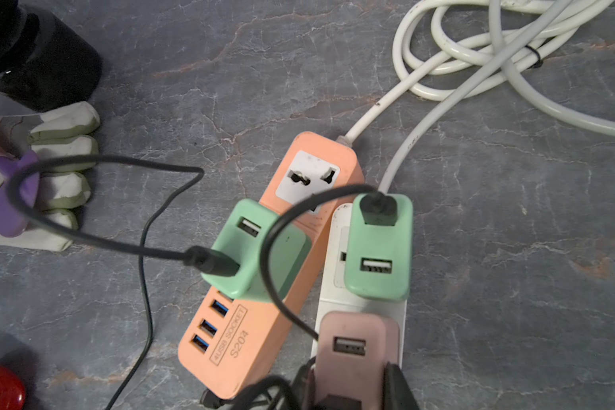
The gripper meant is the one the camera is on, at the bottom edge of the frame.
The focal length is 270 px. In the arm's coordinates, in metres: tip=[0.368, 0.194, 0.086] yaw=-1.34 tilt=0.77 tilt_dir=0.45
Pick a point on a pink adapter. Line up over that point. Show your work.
Pink adapter: at (352, 358)
Where the gripper would land: (346, 383)
Error right in the picture ≈ 0.003 m
Error up in the picture ≈ 0.010 m
Picture right, in the arm's axes = (cos(yaw), sin(yaw)) = (cos(-1.34), sin(-1.34)) = (0.229, -0.973)
Picture up, in the arm's axes = (-sin(yaw), cos(yaw)) = (0.973, 0.229)
Move = error right * picture right + error up * picture up = 0.003 * (0.229, -0.973) + 0.010 * (0.973, 0.229) = (0.010, -0.001) m
Goal = tip + move = (0.368, 0.194) + (0.010, -0.001) = (0.378, 0.193) m
Length of the move = sqrt(0.010^2 + (-0.001)^2) = 0.010 m
Lined up before moving (within 0.02 m)? 0.010 < 0.02, so yes
